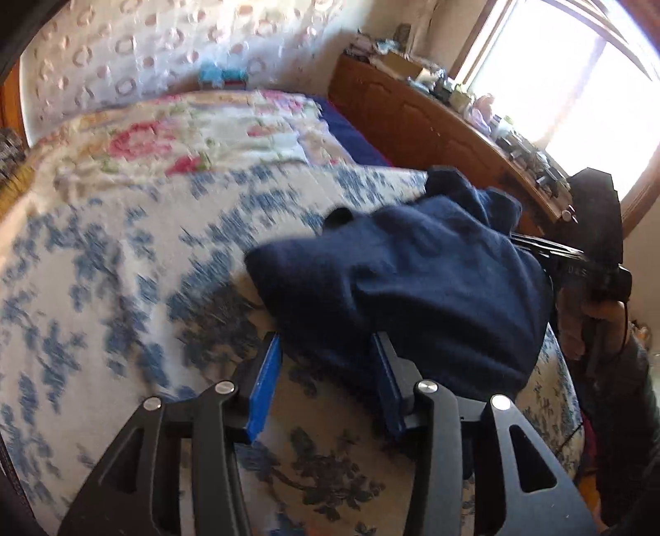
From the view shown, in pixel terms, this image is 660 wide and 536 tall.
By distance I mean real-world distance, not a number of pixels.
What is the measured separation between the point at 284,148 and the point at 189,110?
1.533 ft

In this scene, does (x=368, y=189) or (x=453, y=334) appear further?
(x=368, y=189)

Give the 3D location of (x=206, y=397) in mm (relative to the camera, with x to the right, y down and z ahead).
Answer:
(-39, 39, 67)

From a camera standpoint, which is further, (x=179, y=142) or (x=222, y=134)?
(x=222, y=134)

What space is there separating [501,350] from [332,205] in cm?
16.3

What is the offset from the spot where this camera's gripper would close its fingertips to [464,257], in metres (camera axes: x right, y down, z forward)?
(0.088, -0.046, 0.015)

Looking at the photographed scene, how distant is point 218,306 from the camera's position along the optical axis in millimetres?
129

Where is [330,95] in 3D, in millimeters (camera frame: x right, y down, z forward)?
(23, -1456, 1688)

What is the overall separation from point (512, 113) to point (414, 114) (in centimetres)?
67.0

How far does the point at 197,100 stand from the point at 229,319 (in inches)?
42.78

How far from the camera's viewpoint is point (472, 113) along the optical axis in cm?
100.4

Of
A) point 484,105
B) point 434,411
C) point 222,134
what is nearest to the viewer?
point 434,411

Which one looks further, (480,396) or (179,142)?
(179,142)

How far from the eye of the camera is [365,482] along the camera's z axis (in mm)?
98

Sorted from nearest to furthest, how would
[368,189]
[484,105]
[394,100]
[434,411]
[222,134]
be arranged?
[434,411], [368,189], [222,134], [484,105], [394,100]

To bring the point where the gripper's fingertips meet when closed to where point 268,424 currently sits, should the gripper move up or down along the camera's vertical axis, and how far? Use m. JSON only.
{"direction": "down", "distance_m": 0.038}

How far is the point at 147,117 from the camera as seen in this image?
2.087 ft

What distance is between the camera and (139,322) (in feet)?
0.35

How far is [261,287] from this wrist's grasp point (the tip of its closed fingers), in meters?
0.04

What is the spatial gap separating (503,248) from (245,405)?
18.2 centimetres

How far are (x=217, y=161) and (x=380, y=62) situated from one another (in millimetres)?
1413

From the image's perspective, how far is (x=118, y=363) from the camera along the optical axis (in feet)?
0.30

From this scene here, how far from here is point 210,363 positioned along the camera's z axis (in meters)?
0.11

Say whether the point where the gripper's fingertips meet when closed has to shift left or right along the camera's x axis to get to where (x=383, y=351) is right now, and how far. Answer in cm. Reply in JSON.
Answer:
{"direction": "right", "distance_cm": 2.2}

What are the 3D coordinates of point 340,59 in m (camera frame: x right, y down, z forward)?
(0.099, -1.679, 1.443)

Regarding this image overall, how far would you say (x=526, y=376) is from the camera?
0.11m

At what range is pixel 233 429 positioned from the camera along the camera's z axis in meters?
0.06
